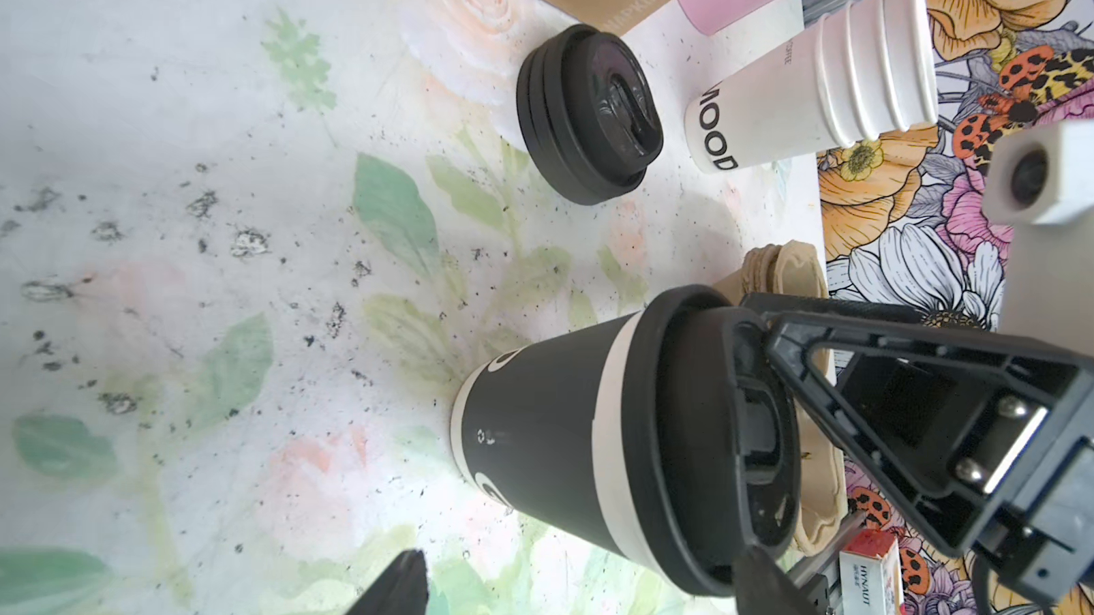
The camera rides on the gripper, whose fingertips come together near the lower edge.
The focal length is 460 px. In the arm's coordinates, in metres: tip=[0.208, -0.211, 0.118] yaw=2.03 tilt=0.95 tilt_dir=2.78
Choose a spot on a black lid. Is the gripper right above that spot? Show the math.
Black lid: at (588, 119)
Going straight down, the gripper lands at: (371, 489)
Offset right in the image ≈ 0.088 m
Offset up in the image ≈ 0.162 m
Image right, in the arm's axes = (cos(yaw), sin(yaw)) = (cos(2.03), sin(2.03)) = (-0.443, 0.896)
Image up, in the arm's axes = (-sin(yaw), cos(yaw)) = (-0.896, -0.443)
Move = offset right · image right + offset up · image up = 0.088 · (-0.443, 0.896) + 0.162 · (-0.896, -0.443) = (-0.184, 0.007) m
Goal = tip + move = (0.208, -0.211) + (-0.184, 0.007) = (0.024, -0.204) m
Length of the move = √((-0.184)² + 0.007²) = 0.184 m
Lined up (within 0.02 m)? 0.184 ≥ 0.02, so no
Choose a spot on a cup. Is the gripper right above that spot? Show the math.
Cup: at (624, 429)
Going straight down, the gripper lands at: (371, 489)
Offset right in the image ≈ 0.028 m
Offset up in the image ≈ 0.027 m
Image right, in the arm's axes = (cos(yaw), sin(yaw)) = (cos(2.03), sin(2.03)) = (-0.443, 0.896)
Image up, in the arm's axes = (-sin(yaw), cos(yaw)) = (-0.896, -0.443)
Move = offset right · image right + offset up · image up = 0.028 · (-0.443, 0.896) + 0.027 · (-0.896, -0.443) = (-0.037, 0.013) m
Goal = tip + move = (0.208, -0.211) + (-0.037, 0.013) = (0.171, -0.198) m
Length of the move = √((-0.037)² + 0.013²) = 0.039 m
Lined up (within 0.02 m)? 0.039 ≥ 0.02, so no
